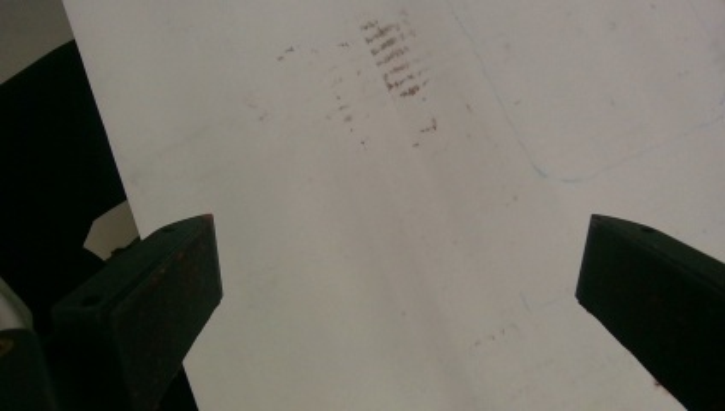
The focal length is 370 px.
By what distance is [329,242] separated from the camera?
28.2cm

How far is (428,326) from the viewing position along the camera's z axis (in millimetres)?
272

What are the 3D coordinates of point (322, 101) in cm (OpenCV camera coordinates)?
(-3.2, -8.2, 29.7)

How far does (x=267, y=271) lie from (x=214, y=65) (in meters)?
0.17

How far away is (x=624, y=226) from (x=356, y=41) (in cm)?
26.6

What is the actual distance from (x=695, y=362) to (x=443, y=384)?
8.84 inches

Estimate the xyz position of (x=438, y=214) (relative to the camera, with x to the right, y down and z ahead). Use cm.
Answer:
(5.8, 0.8, 28.3)

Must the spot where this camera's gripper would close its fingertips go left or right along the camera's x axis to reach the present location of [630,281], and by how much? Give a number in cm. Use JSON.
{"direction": "right", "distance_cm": 4.9}

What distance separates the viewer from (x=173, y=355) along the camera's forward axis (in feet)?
0.24

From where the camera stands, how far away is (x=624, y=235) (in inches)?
3.17

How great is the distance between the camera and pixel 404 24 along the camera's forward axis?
0.998 feet

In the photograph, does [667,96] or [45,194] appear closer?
[667,96]

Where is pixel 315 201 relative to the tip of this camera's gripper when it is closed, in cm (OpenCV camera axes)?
(-4.5, -0.9, 17.4)

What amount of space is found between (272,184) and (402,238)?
10.9 cm

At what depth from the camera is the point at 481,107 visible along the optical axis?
294 millimetres

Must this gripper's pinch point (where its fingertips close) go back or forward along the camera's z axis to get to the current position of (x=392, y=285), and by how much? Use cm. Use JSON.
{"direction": "forward", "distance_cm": 16.5}

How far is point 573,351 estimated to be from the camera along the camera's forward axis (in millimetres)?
267

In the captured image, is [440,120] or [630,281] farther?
[440,120]

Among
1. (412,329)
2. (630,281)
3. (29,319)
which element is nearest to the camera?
(630,281)

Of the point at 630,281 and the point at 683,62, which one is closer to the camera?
the point at 630,281

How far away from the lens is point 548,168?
286 millimetres

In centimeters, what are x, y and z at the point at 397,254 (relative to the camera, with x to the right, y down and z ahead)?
(2.7, 3.7, 28.0)

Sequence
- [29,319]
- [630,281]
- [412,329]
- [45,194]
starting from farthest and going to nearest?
1. [45,194]
2. [29,319]
3. [412,329]
4. [630,281]

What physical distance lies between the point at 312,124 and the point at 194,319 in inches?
9.10

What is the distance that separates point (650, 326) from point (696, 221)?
28.2 cm

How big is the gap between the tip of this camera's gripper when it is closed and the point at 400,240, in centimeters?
17.1

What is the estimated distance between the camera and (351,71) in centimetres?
30.0
